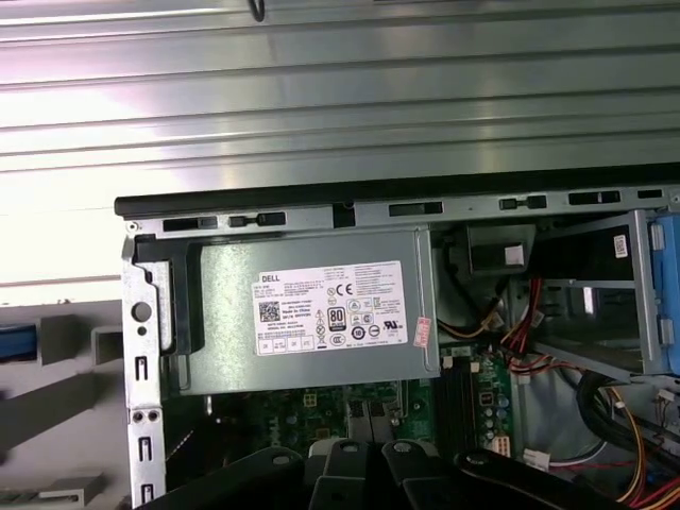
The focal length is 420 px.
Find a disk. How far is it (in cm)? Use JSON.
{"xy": [18, 341], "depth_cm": 31.0}
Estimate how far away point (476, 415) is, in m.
0.348
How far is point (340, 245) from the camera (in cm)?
21.6
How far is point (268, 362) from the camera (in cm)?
21.4
